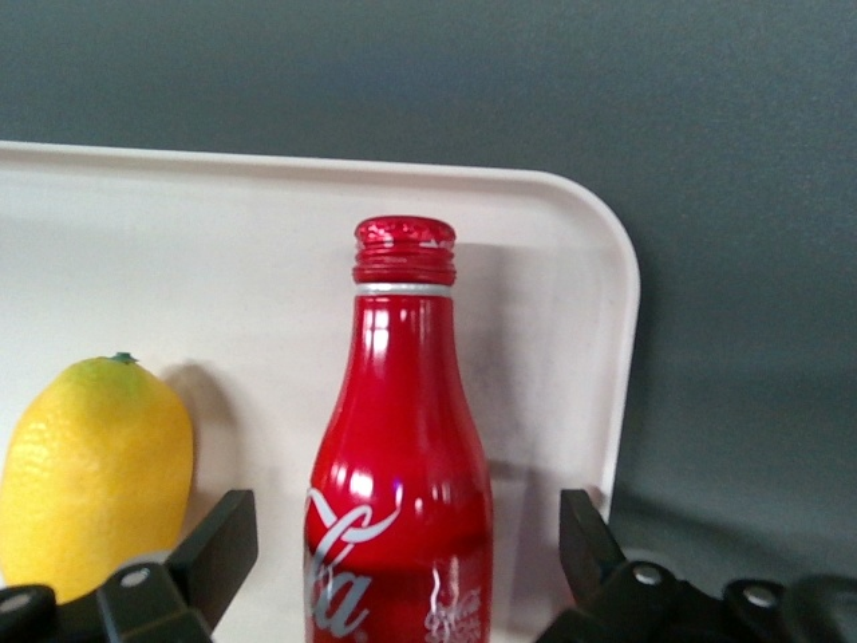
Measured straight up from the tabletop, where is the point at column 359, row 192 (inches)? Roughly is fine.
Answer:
0
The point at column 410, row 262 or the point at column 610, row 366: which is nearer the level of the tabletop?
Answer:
point at column 610, row 366
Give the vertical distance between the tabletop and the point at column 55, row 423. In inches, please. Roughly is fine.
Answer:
2
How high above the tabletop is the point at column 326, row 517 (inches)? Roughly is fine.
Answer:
2
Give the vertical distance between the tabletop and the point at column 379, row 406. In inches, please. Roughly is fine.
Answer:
2
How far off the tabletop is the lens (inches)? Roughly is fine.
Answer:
7
